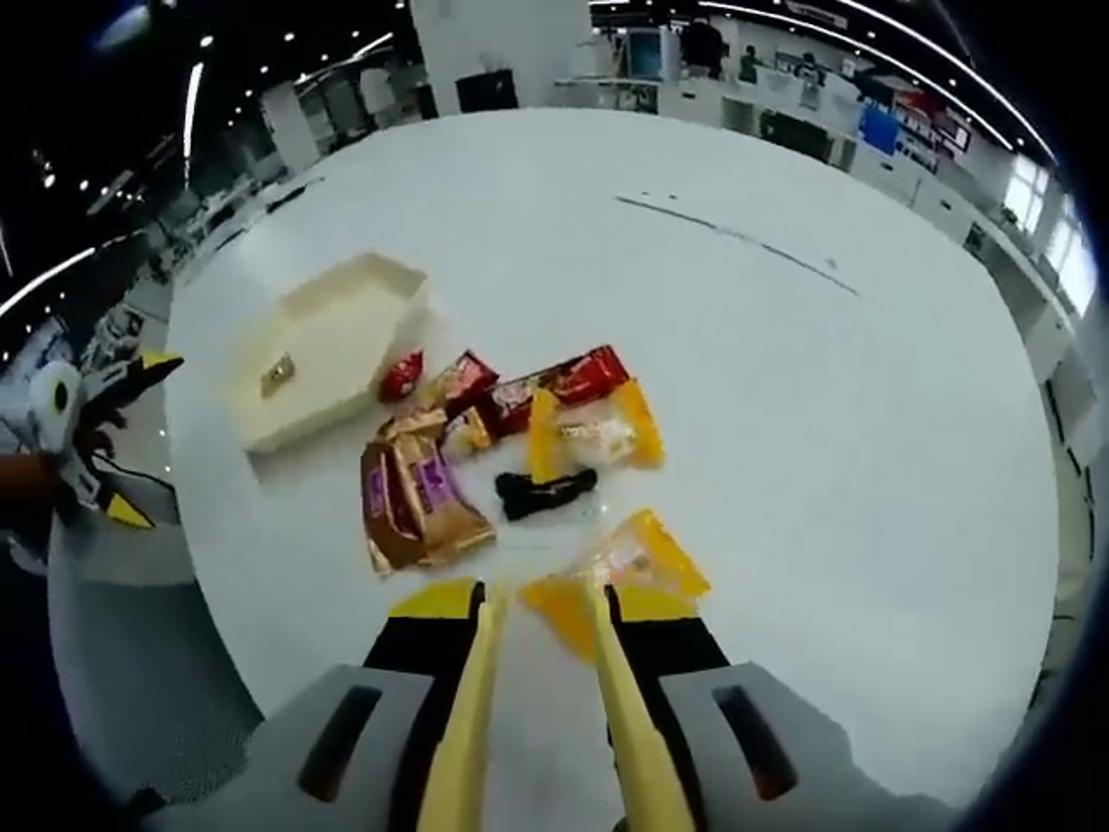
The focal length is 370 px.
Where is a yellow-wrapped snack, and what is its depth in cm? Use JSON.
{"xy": [598, 434], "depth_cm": 18.3}
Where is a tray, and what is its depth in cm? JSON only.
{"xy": [343, 325], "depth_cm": 29.4}
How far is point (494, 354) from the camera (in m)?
0.25
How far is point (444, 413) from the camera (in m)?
0.21
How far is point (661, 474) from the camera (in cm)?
18.9
